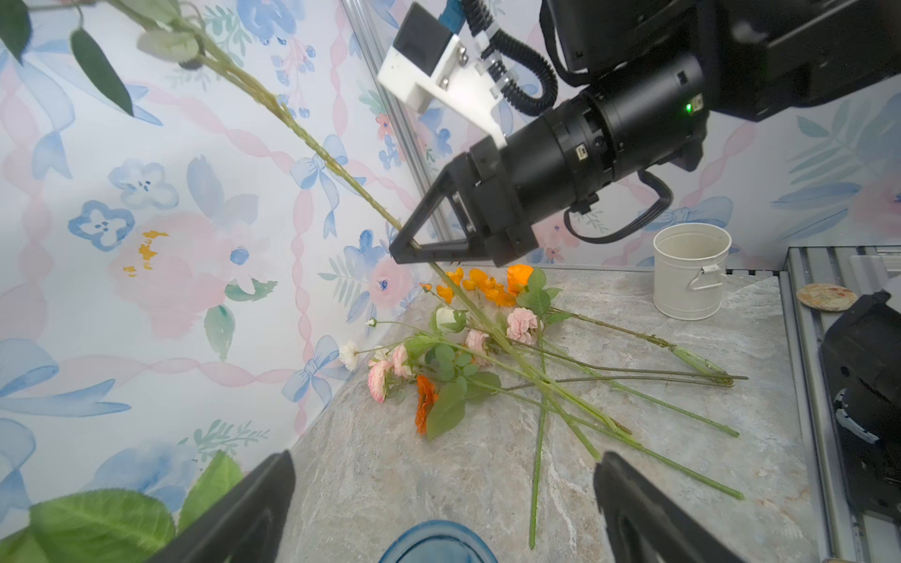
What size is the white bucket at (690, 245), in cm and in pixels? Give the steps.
Physical span ≈ 14.5 cm
Opposite edges: (692, 223), (692, 319)
Span in pixels = 319 - 223 = 96 px
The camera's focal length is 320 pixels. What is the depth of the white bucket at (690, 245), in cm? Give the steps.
Distance = focal length × physical span / span in pixels = 320 × 14.5 / 96 = 48.3 cm
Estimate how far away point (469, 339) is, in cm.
59.7
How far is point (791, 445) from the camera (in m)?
0.35
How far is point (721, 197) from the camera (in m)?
0.55
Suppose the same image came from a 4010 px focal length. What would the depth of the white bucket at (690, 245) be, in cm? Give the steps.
Distance = focal length × physical span / span in pixels = 4010 × 14.5 / 96 = 605.7 cm
